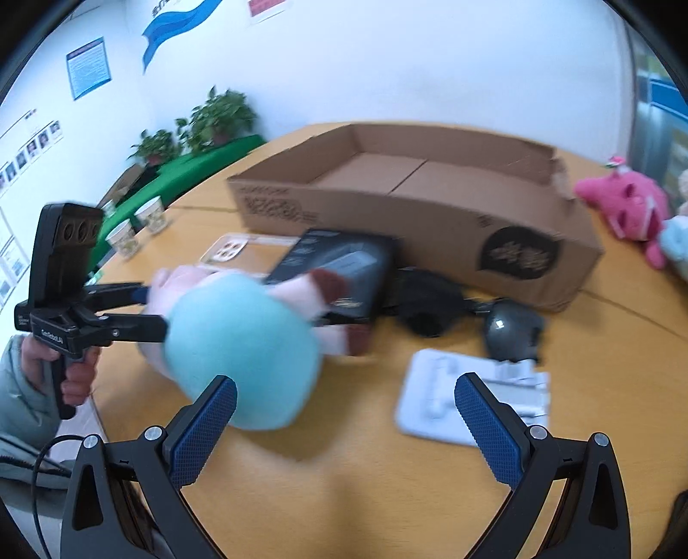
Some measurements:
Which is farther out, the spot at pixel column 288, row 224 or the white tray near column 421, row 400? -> The farther one is the spot at pixel column 288, row 224.
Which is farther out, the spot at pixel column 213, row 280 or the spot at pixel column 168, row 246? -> The farther one is the spot at pixel column 168, row 246.
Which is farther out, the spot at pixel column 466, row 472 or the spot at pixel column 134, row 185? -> The farther one is the spot at pixel column 134, row 185.
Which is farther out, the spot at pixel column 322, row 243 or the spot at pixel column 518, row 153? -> The farther one is the spot at pixel column 518, row 153.
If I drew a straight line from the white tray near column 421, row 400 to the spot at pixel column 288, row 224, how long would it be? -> Straight line: 238 mm.
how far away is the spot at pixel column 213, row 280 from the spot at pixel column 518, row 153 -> About 505 mm apart.
